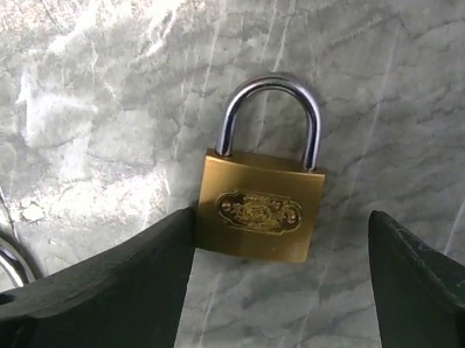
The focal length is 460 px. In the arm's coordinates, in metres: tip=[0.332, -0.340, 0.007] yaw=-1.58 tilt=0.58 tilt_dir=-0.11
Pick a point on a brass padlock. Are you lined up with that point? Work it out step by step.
Brass padlock: at (258, 206)
Where the gripper would land: (279, 219)
Gap right in the image ≈ -0.006 m
Gap up in the image ≈ 0.007 m
Image right, in the arm's axes = (cos(yaw), sin(yaw)) = (cos(-1.58), sin(-1.58)) = (-0.009, -1.000)
Image up, in the arm's axes = (-sin(yaw), cos(yaw)) = (1.000, -0.009)
Move = gap right · image right + gap up · image up = -0.006 · (-0.009, -1.000) + 0.007 · (1.000, -0.009) = (0.007, 0.006) m
Target = tip + move = (0.332, -0.340) + (0.007, 0.006) = (0.339, -0.334) m
Length of the move = √(0.007² + 0.006²) = 0.009 m
Lined up (within 0.02 m)? 0.009 < 0.02, so yes
